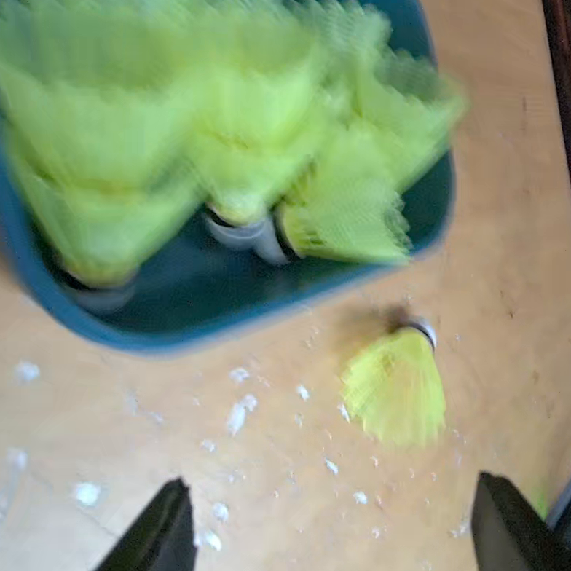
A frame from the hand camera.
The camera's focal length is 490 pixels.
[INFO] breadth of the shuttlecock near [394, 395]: 62 millimetres
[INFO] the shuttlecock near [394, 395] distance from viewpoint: 316 millimetres
